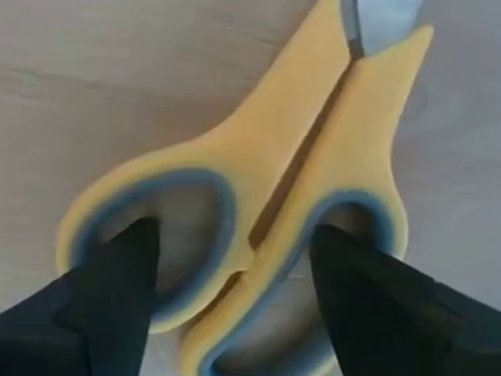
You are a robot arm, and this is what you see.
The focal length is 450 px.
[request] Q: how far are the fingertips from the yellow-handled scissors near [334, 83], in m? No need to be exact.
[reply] 0.04 m
